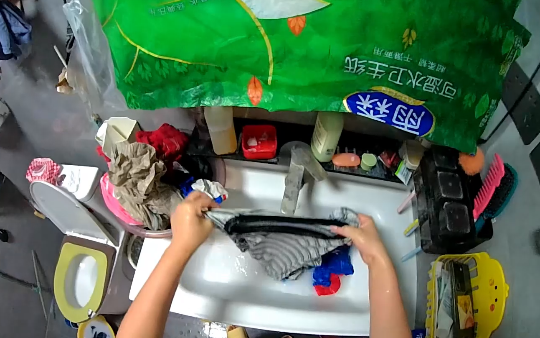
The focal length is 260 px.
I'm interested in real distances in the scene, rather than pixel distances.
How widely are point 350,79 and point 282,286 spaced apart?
0.602 meters

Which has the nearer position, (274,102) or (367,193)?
(274,102)

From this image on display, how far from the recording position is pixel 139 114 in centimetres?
80.6

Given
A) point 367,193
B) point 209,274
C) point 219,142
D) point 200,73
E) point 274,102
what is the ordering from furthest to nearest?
point 367,193
point 209,274
point 219,142
point 274,102
point 200,73

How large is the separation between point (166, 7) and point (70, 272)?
1305 mm

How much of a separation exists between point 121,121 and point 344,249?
0.826 meters

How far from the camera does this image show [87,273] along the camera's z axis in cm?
108.8

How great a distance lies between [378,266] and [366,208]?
37.0 cm

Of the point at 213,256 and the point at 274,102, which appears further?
the point at 213,256

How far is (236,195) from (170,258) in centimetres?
44.3

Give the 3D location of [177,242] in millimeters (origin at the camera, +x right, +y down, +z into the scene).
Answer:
(-153, 122, 396)

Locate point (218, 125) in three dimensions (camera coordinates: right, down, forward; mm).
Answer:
(-118, -103, 589)

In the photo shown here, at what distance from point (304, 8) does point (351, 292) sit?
0.746m

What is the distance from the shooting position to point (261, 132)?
702mm

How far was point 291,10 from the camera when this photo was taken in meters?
0.297

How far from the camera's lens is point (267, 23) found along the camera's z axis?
314 millimetres

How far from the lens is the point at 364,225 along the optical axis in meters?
0.460

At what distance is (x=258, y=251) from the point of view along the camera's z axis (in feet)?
2.113

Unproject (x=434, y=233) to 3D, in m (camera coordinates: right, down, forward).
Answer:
(0.334, 0.118, 0.428)

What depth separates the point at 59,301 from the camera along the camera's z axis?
0.828 m

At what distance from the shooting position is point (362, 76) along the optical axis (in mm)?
371

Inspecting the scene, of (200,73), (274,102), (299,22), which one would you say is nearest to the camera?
(299,22)

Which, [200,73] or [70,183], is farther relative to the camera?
[70,183]
